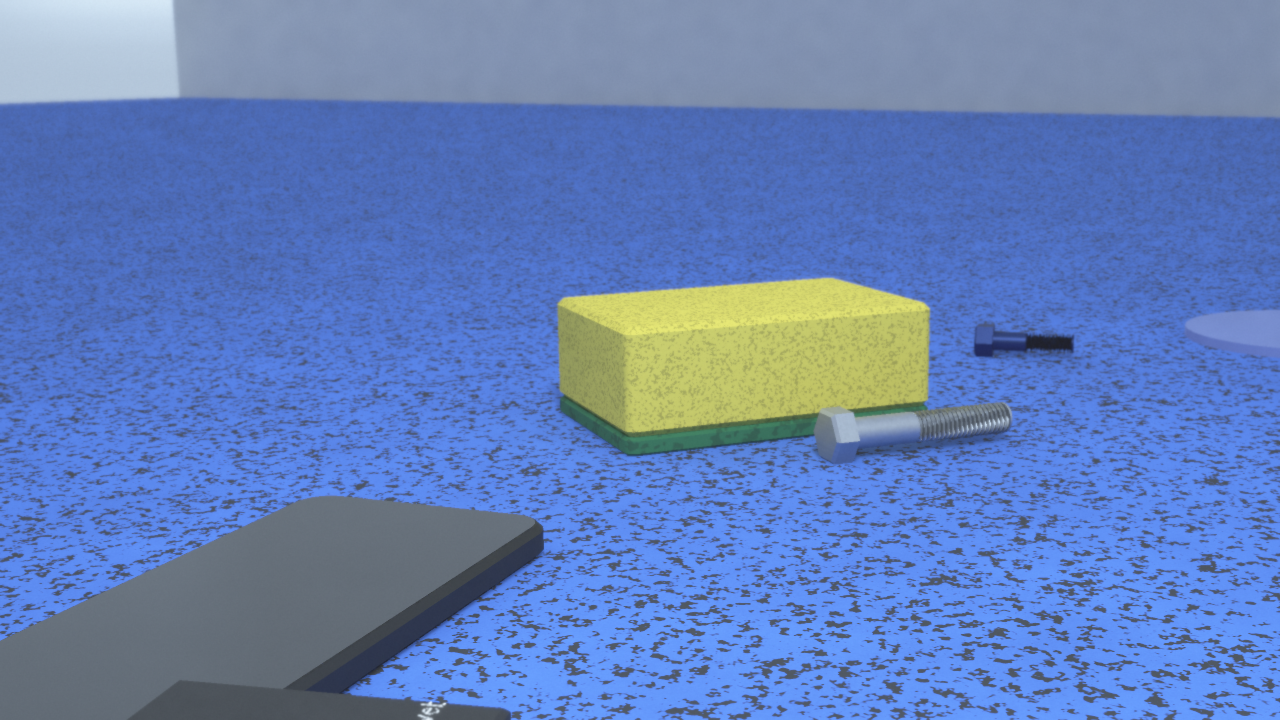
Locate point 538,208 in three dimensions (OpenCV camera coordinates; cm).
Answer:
(-8.2, -12.3, 126.6)

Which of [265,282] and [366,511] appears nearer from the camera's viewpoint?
[366,511]

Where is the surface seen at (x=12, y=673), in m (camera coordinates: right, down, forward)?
(-0.121, 0.060, 0.300)

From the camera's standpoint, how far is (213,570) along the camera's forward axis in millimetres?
358

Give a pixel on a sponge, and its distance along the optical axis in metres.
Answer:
(737, 361), 0.490 metres

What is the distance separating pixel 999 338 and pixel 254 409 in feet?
0.96

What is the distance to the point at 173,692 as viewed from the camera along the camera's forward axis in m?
0.22

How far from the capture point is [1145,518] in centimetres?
41.3

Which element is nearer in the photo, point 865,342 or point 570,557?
point 570,557

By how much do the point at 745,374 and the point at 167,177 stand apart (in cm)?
131.0

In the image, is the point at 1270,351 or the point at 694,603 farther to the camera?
the point at 1270,351

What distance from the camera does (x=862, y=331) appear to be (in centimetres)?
50.5

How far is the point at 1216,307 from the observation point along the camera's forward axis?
73.8 centimetres

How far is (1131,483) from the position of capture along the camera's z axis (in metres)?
0.45

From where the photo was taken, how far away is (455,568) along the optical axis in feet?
1.17

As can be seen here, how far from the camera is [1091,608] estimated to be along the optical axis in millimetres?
348

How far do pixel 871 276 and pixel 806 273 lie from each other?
3.8 centimetres

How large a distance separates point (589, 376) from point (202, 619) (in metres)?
0.20
